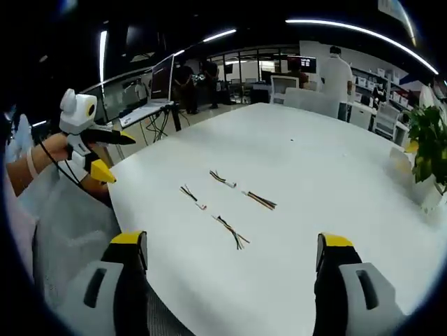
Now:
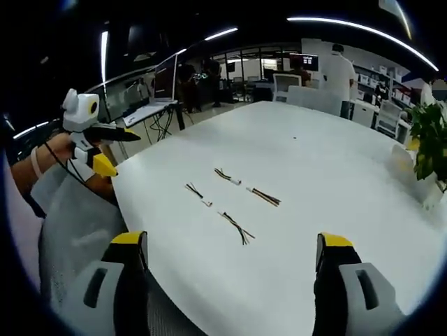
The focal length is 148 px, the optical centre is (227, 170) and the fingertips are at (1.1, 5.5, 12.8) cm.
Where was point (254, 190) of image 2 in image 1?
[249, 194]
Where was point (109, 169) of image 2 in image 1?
[106, 175]
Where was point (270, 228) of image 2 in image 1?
[265, 232]
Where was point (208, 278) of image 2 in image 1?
[203, 283]
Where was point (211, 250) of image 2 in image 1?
[205, 255]
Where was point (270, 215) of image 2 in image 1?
[266, 218]
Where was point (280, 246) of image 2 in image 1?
[276, 251]
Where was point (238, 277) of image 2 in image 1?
[233, 282]
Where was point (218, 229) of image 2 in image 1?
[212, 233]
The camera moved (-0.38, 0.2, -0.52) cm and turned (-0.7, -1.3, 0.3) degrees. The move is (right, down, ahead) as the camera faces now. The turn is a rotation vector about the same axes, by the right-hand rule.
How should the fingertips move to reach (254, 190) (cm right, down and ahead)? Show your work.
In image 1: (249, 194)
Lens distortion: small
With the camera's turn undone = (249, 194) rotated by (0.7, 1.3, -0.3) degrees = (253, 192)
Parallax in y = 192 − 190 = 2 px, too small to triangulate
Estimated depth ≈ 32.2 cm
Right of the camera ≈ 5.8 cm
Down from the camera ≈ 4.6 cm
From the fingertips = (right, down, depth) − fingertips = (5.8, 4.6, 32.2) − (1.1, 5.5, 12.8) = (4.7, -0.9, 19.4) cm
Would the fingertips close on that exact spot? no
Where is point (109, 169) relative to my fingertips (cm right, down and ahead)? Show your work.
In image 1: (106, 175)
Lens distortion: too large to triangulate
Estimated depth ≈ 18.9 cm
Right of the camera ≈ -20.0 cm
Down from the camera ≈ -0.1 cm
From the fingertips = (right, down, depth) − fingertips = (-20.0, -0.1, 18.9) − (1.1, 5.5, 12.8) = (-21.1, -5.6, 6.1) cm
Would the fingertips close on that exact spot? no
